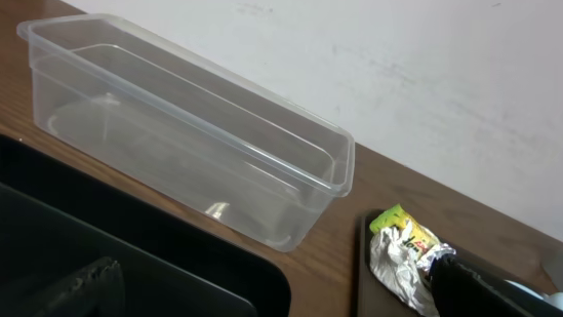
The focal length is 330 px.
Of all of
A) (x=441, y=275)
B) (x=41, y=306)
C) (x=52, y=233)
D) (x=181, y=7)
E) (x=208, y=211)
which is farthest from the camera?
(x=181, y=7)

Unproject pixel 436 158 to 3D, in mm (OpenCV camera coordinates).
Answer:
(285, 0, 617)

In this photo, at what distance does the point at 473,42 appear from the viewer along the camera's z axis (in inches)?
20.50

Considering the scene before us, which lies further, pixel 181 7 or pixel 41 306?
pixel 181 7

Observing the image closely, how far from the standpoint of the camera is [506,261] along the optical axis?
19.56 inches

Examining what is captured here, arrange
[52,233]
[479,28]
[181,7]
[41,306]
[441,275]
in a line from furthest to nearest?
[181,7] → [479,28] → [52,233] → [441,275] → [41,306]

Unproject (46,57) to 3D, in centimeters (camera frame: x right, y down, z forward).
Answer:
(-20.0, -8.6, 27.6)

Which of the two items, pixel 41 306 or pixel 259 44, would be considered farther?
pixel 259 44

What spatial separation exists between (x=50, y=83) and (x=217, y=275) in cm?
22.5

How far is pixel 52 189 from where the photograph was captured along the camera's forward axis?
25.7 cm

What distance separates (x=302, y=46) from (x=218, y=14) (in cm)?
15.4

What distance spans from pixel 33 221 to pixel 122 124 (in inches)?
3.99

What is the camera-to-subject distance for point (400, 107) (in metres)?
0.586

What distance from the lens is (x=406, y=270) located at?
324 mm

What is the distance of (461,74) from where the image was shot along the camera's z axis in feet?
1.785

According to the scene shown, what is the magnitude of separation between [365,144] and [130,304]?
497 millimetres

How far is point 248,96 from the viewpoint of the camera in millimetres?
386

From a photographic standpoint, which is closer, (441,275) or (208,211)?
(441,275)

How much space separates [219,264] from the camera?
263 mm

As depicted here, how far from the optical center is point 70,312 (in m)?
0.071

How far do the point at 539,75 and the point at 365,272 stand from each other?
0.442 metres

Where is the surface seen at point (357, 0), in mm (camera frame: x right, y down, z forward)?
(119, -248, 522)

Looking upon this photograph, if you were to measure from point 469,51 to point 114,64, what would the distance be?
1.705 feet
